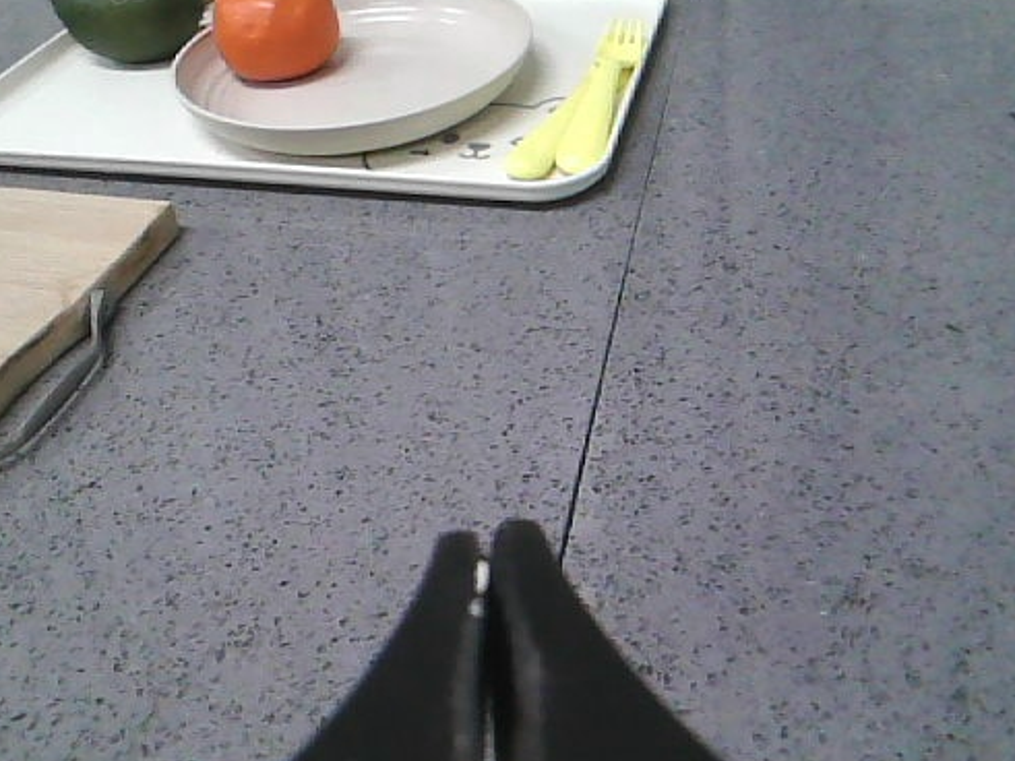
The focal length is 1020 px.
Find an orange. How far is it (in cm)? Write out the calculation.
Location: (275, 17)
Edge pixels: (214, 38), (334, 8)
Size in the image = sqrt((334 - 214)^2 + (38 - 8)^2) = 124 px
Actual size ≈ 6.9 cm
Depth = focal length * actual size / size in the image = 1020 * 6.9 / 124 = 56.8 cm
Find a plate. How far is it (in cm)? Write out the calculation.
Location: (428, 50)
Edge pixels: (181, 96), (530, 38)
Size in the image = sqrt((530 - 181)^2 + (96 - 38)^2) = 354 px
Actual size ≈ 19.3 cm
Depth = focal length * actual size / size in the image = 1020 * 19.3 / 354 = 55.6 cm
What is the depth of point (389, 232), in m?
0.47
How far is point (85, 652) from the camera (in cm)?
30.2
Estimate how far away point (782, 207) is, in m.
0.46
